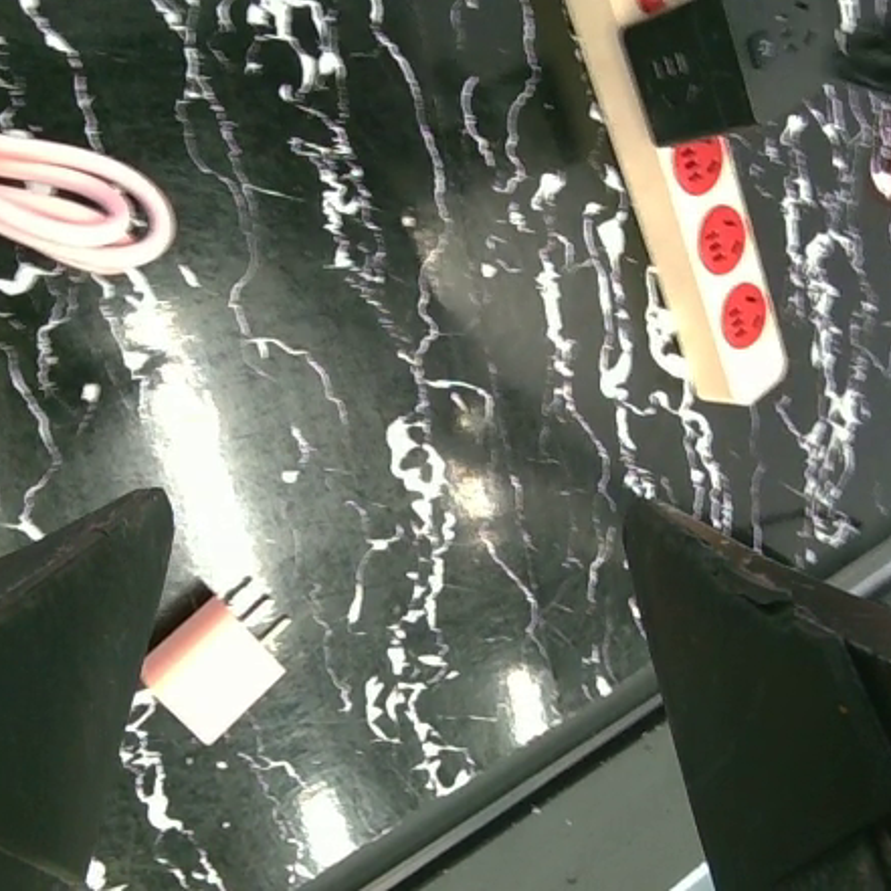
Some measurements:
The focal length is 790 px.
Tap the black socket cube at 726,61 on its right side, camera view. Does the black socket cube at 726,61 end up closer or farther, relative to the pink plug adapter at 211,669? Closer
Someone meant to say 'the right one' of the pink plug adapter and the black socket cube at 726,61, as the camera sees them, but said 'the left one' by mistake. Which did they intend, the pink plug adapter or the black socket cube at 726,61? The black socket cube
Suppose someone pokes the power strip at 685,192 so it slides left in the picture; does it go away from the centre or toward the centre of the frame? Toward the centre
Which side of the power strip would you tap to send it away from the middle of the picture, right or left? Left
